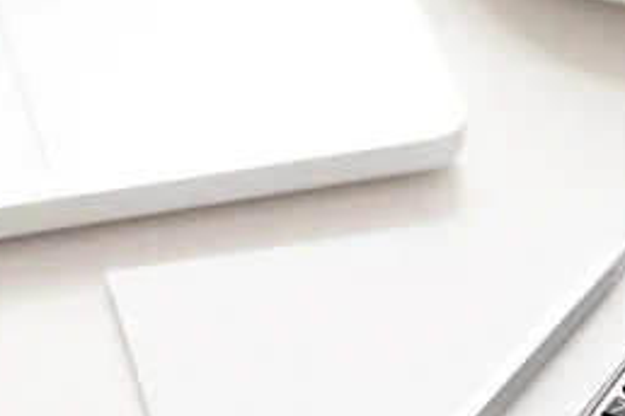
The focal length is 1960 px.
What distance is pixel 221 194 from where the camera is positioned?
541 millimetres

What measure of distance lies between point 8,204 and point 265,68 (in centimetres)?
9

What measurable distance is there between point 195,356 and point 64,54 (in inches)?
4.4

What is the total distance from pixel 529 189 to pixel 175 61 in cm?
11

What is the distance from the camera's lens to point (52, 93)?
0.55 meters

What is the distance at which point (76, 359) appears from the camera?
1.66 feet

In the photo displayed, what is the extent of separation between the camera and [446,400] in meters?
0.50

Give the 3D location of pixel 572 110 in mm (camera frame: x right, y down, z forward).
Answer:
(79, -30, 590)

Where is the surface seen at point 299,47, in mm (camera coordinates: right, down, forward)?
(-4, -47, 573)

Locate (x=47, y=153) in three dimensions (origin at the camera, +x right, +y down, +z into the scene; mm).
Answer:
(-72, -15, 534)

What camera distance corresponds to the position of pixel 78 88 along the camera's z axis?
555 mm

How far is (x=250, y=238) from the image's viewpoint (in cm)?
54

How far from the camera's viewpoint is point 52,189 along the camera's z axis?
52cm

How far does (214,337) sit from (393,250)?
59 mm

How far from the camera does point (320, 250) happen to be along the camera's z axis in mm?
536

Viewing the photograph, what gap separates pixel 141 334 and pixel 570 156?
0.48 feet

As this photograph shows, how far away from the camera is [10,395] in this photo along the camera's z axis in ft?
1.63
